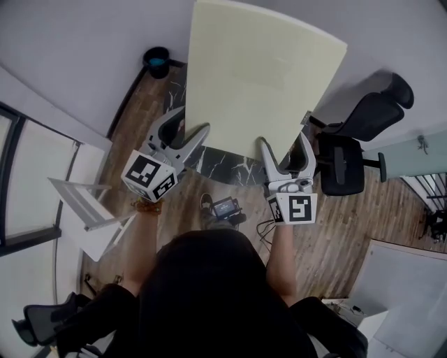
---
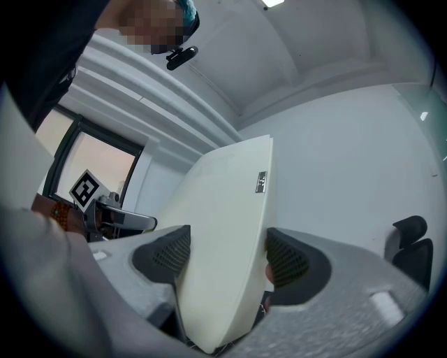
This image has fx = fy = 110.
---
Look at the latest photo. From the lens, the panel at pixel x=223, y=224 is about 9.9 centimeters away.
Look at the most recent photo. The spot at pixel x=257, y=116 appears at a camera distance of 181.1 centimeters.
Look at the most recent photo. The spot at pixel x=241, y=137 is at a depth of 121.4 centimeters.
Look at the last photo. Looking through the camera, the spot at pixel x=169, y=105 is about 82.1 centimeters away.
